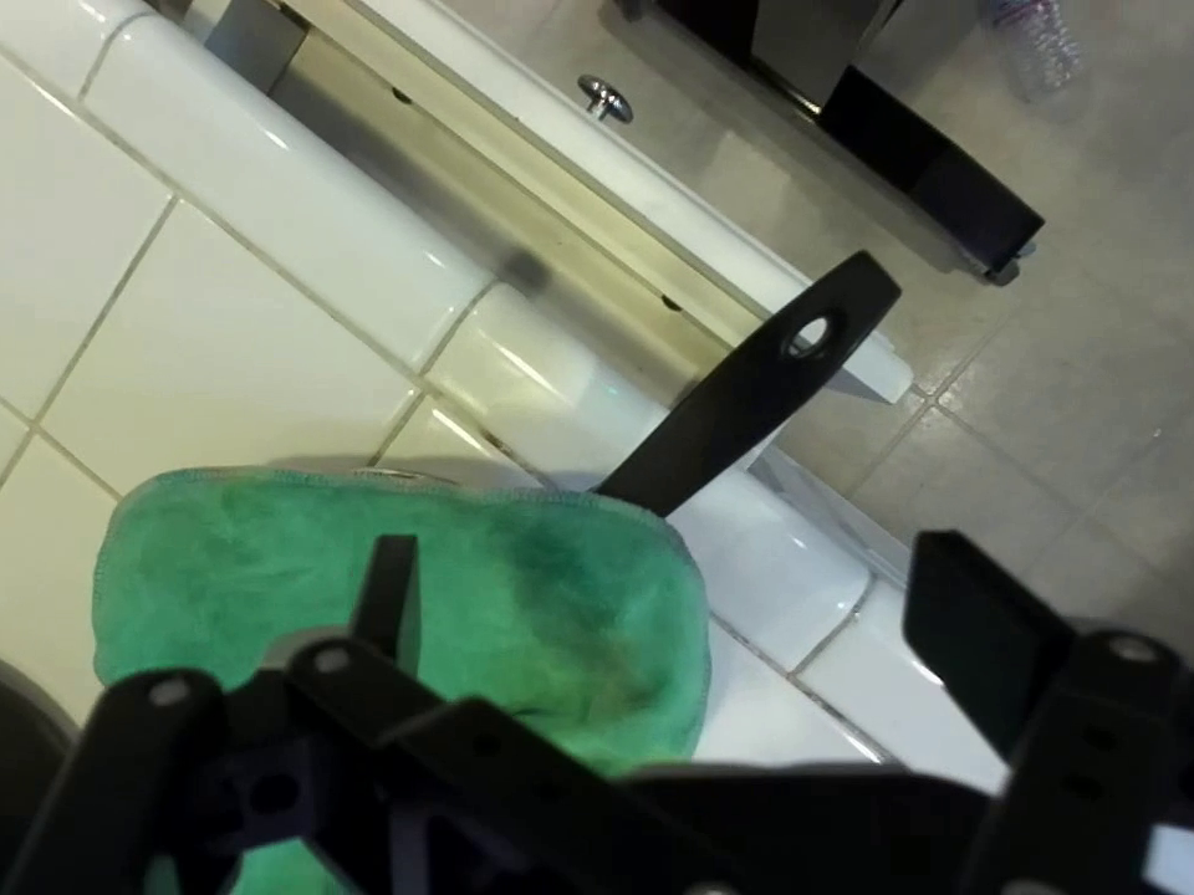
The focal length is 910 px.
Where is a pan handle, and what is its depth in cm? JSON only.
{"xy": [782, 364], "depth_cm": 23.9}
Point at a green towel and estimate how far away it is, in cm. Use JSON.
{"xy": [561, 582], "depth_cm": 24.9}
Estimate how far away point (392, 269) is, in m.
0.310
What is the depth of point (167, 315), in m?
0.330
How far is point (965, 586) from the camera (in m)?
0.141
